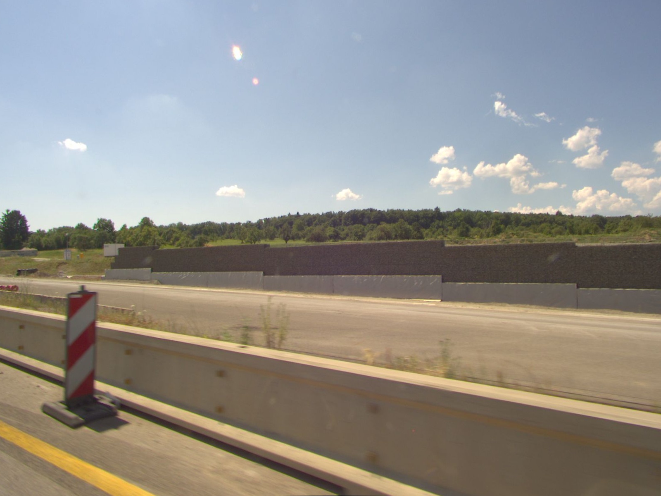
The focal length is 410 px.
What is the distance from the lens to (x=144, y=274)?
56.6 m

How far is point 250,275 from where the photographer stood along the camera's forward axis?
46.4 m

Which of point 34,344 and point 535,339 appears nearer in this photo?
point 34,344

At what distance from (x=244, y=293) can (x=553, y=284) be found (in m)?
26.5

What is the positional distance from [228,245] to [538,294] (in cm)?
3335

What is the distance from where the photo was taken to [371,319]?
2154cm

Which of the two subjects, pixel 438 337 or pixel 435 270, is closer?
pixel 438 337

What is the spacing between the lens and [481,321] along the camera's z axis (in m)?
21.5

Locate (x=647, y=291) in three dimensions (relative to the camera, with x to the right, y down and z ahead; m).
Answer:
(21.57, 2.84, 27.53)

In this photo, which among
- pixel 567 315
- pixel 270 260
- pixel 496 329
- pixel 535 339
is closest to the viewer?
pixel 535 339

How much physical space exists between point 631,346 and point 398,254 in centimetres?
2280

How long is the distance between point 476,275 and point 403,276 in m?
6.27

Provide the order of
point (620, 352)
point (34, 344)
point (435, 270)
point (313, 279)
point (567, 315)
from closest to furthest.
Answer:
1. point (34, 344)
2. point (620, 352)
3. point (567, 315)
4. point (435, 270)
5. point (313, 279)

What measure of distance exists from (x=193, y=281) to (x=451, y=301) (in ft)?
106

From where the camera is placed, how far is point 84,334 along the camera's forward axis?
4127mm

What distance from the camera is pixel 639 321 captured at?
77.0 ft

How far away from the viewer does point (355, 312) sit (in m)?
24.2

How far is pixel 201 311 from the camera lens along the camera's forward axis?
23268mm

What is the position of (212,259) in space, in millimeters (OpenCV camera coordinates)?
(-14500, 1355, 49969)

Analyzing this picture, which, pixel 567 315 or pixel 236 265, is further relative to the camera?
pixel 236 265

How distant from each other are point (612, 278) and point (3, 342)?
1328 inches

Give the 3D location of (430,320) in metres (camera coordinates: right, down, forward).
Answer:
(5.28, 3.70, 21.44)

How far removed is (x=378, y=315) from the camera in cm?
2321
